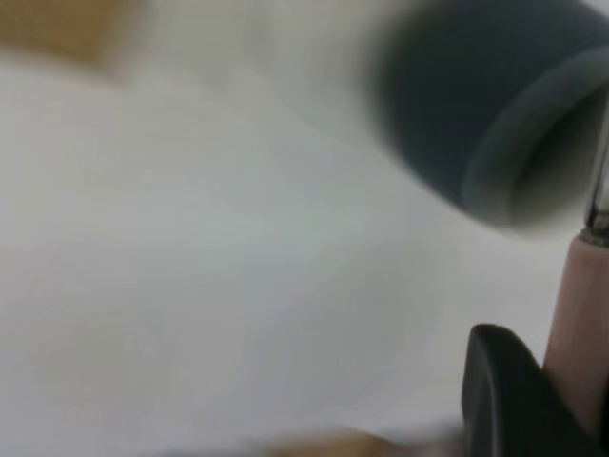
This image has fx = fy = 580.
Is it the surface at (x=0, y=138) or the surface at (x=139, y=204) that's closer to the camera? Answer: The surface at (x=0, y=138)
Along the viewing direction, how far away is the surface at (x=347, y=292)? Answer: Approx. 14.5 inches
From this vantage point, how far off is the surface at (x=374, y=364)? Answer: Approx. 17.0 inches
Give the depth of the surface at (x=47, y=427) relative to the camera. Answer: Approx. 13.0 inches
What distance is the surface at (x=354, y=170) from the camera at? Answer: Approx. 12.1 inches
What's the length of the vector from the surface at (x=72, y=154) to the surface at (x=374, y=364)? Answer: Approx. 10.7 inches
